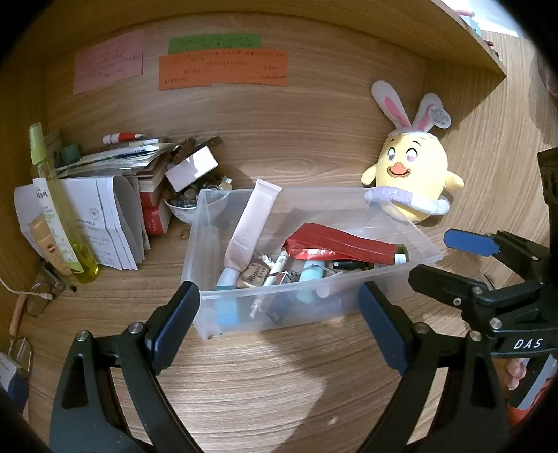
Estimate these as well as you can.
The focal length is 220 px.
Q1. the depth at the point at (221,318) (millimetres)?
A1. 162 millimetres

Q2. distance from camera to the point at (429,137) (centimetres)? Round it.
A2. 29 centimetres

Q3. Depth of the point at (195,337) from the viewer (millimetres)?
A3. 179 millimetres

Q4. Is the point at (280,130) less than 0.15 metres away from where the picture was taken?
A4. no

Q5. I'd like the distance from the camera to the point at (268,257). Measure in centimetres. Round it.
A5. 27 centimetres

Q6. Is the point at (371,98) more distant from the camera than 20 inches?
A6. no

